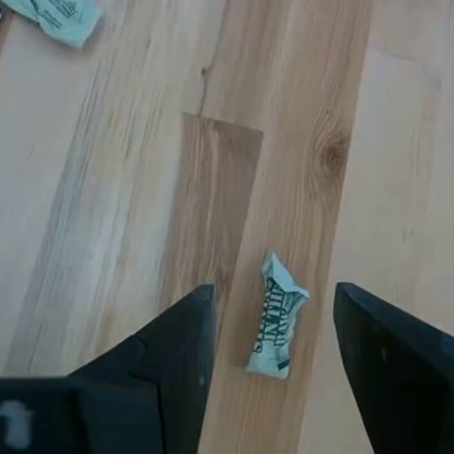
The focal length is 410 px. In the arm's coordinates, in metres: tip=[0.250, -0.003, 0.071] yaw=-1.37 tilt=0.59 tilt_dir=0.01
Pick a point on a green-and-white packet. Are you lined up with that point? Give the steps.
Green-and-white packet: pixel (285, 295)
Going straight down, the gripper lands at: (243, 312)
Gap right in the image: about 0.016 m
Gap up in the image: about 0.007 m
Image right, in the arm's axes = (cos(yaw), sin(yaw)) = (cos(-1.37), sin(-1.37)) = (0.199, -0.980)
Image up, in the arm's axes = (-sin(yaw), cos(yaw)) = (0.980, 0.199)
Move = gap right * image right + gap up * image up = 0.016 * (0.199, -0.980) + 0.007 * (0.980, 0.199) = (0.010, -0.014) m
New position = tip + move = (0.250, -0.003) + (0.010, -0.014) = (0.260, -0.017) m
Length of the move = sqrt(0.010^2 + (-0.014)^2) = 0.017 m
Lined up (within 0.02 m)? 0.017 < 0.02, so yes
